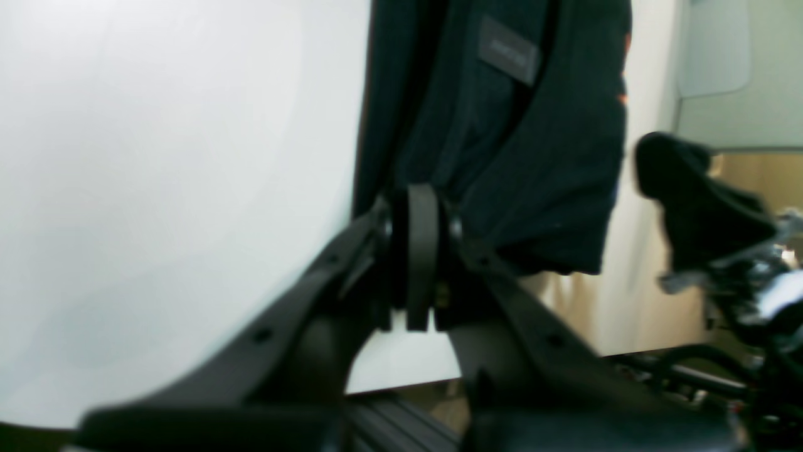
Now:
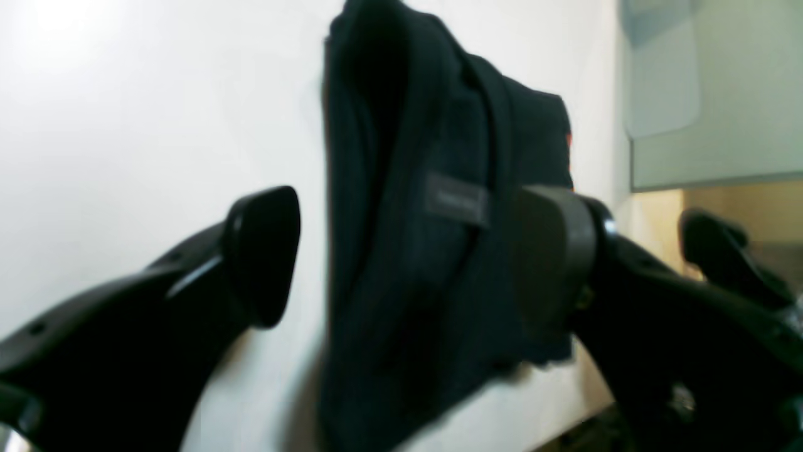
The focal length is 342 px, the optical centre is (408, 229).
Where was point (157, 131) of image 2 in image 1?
out of view
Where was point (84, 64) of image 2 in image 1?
out of view
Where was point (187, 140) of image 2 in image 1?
out of view
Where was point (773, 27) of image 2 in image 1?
out of view
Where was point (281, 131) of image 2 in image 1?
out of view
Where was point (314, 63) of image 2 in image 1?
out of view
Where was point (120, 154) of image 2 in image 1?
out of view
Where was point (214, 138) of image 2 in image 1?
out of view
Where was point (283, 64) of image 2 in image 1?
out of view
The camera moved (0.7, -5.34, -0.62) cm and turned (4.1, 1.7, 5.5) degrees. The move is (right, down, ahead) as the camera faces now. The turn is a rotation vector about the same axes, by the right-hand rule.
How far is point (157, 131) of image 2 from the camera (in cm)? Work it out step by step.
In image 1: out of view, so can't triangulate
Depth by eye ~ 12.1 cm
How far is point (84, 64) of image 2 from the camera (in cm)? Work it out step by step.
In image 1: out of view, so can't triangulate
Depth by eye ~ 10.9 cm
